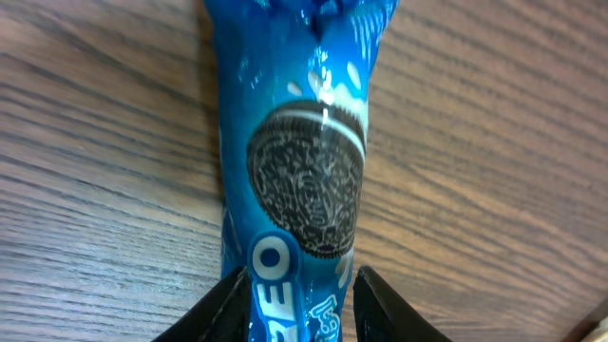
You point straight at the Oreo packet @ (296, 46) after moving 1 millimeter to the left and 67 millimeters up.
